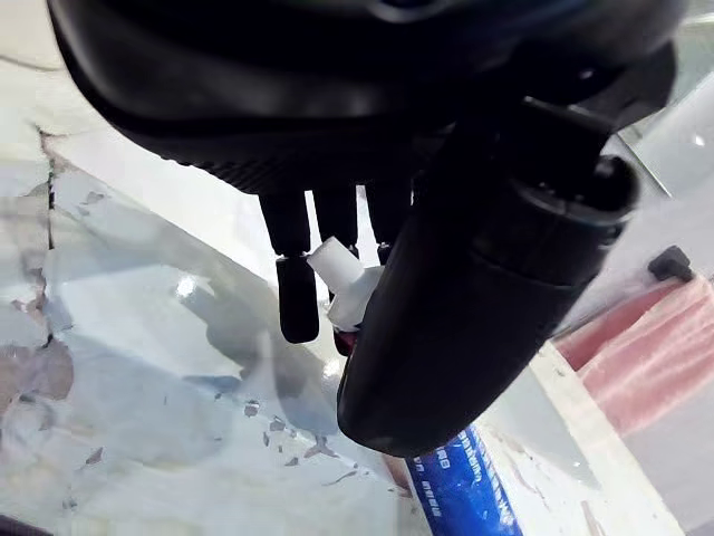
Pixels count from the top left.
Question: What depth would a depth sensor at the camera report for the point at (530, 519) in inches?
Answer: approx. 9.6 inches

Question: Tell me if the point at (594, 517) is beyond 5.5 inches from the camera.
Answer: yes

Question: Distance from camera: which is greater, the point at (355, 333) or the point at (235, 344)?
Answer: the point at (235, 344)

